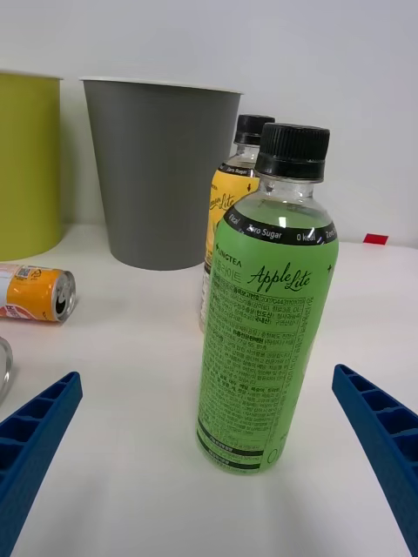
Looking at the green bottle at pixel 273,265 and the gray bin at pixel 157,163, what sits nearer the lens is the green bottle.
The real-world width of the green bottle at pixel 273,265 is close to 57 mm.
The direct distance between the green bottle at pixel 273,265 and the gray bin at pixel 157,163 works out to 291 mm.
